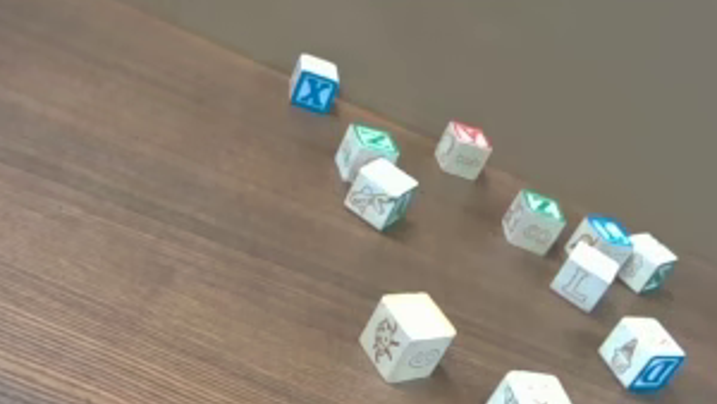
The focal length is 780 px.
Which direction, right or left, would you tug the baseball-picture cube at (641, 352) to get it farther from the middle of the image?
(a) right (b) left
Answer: (a)
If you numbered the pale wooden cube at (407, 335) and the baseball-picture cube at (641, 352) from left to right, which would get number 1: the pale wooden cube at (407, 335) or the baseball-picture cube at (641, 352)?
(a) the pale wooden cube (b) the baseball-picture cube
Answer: (a)
